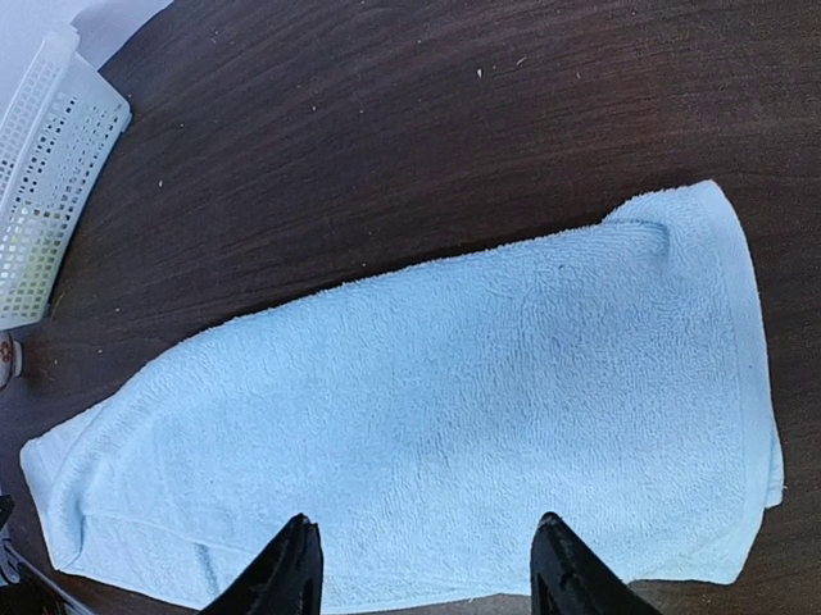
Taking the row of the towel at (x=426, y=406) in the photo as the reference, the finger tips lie below it.
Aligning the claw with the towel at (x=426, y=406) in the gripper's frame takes 0.2 centimeters to the right and 2.9 centimeters down.
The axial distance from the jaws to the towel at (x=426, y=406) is 9.1 centimeters.
